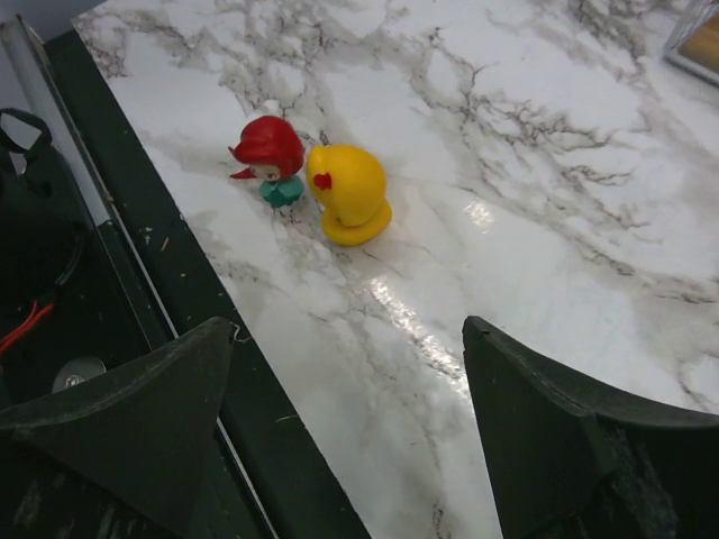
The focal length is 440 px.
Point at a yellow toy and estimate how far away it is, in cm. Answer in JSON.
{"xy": [345, 176], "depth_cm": 20.3}
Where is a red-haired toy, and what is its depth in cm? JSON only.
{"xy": [271, 151], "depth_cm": 22.4}
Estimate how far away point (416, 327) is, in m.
0.22
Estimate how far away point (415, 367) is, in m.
0.21
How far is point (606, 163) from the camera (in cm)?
24.6
